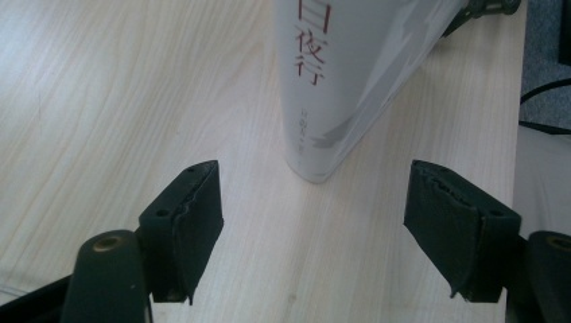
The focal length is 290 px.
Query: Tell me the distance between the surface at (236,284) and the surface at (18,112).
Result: Close to 24.6 cm.
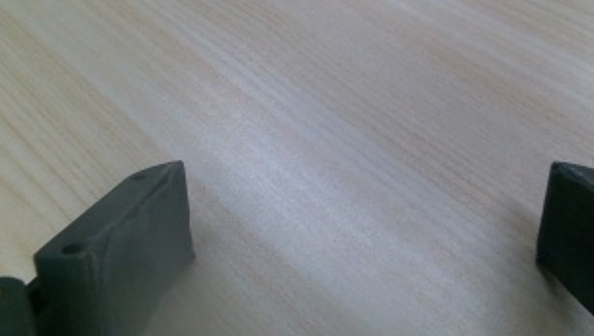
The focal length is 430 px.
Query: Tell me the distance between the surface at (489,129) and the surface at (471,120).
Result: Close to 0.5 cm.
